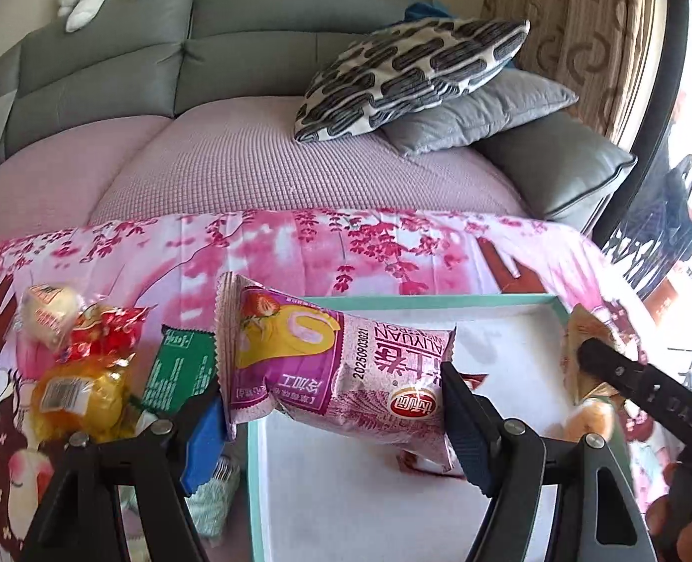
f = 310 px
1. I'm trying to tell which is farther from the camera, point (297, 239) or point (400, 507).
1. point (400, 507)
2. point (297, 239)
2
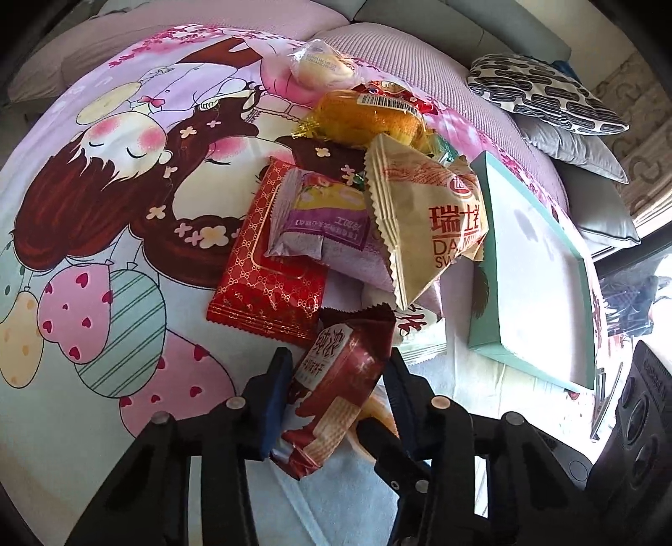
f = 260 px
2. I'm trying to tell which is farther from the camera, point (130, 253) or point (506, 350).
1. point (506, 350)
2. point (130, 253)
1
